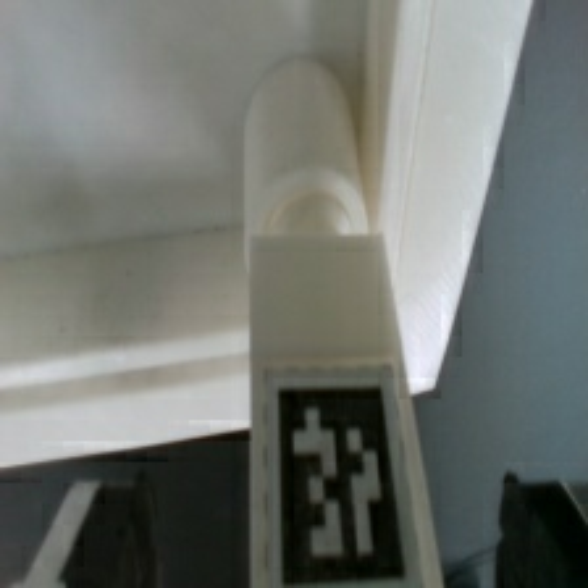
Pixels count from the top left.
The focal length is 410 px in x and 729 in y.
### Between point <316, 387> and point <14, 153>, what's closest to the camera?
Point <316, 387>

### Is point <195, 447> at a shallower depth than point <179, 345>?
No

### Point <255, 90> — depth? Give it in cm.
Roughly 12.2cm

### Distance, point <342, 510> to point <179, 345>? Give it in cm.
Roughly 7.7cm

